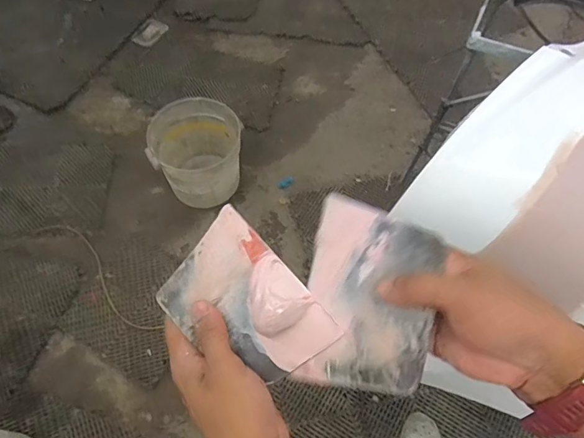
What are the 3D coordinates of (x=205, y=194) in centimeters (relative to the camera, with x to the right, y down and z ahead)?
(-30.7, -8.7, 157.7)

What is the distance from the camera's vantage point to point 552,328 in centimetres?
28.6

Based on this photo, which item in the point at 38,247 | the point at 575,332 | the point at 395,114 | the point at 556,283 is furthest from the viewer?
the point at 395,114

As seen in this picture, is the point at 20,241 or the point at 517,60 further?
the point at 20,241

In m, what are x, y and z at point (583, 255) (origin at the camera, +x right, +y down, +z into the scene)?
(0.429, 0.053, 0.651)

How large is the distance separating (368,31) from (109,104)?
124.7cm

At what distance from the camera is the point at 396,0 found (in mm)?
2118

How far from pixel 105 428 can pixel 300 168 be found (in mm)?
1140

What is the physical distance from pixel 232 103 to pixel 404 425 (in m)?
1.389

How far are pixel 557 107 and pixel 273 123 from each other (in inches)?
51.90

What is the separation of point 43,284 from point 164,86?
0.955m

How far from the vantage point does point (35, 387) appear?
4.529ft

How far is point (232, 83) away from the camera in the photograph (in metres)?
1.956

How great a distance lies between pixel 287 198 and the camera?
1.748 metres

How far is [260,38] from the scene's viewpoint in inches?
82.94

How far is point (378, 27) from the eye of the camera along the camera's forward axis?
212.6cm

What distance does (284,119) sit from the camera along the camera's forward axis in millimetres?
1889

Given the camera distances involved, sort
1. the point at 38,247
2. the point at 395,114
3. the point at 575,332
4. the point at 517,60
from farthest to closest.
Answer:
the point at 395,114 → the point at 38,247 → the point at 517,60 → the point at 575,332

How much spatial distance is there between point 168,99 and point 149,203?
50.4 centimetres

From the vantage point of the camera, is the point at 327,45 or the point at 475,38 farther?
the point at 327,45

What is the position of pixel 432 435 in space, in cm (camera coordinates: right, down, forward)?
(41.1, 63.4, 129.7)

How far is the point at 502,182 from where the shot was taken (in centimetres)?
70.5

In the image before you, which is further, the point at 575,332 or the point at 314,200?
the point at 314,200
